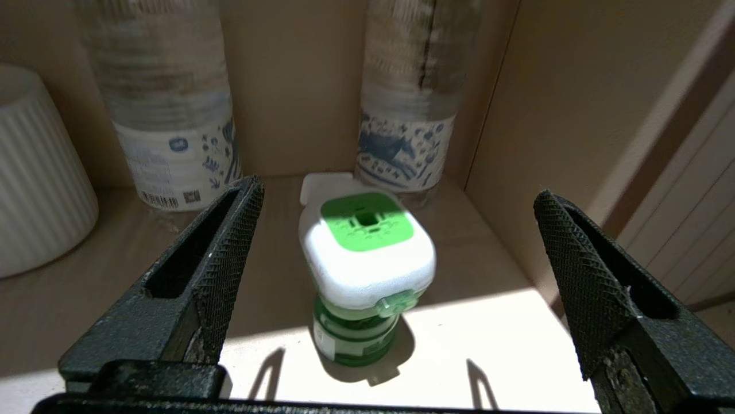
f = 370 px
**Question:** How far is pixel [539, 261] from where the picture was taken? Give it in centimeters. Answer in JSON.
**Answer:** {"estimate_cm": 23.2}

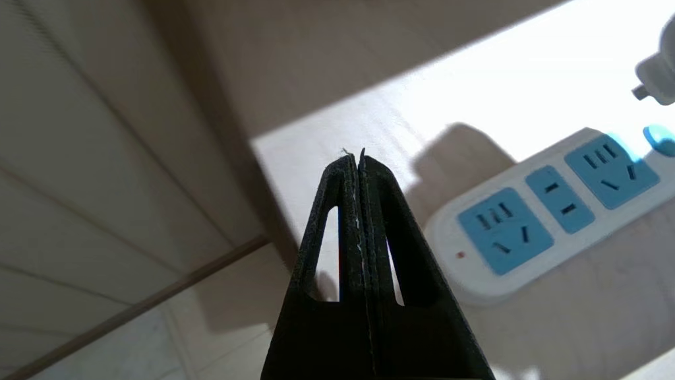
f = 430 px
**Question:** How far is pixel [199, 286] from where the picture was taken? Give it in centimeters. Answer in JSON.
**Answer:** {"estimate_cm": 96.2}

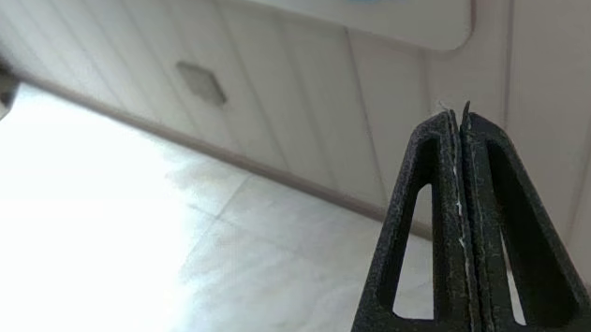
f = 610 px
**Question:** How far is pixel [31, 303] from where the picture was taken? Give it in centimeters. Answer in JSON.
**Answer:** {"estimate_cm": 139.9}

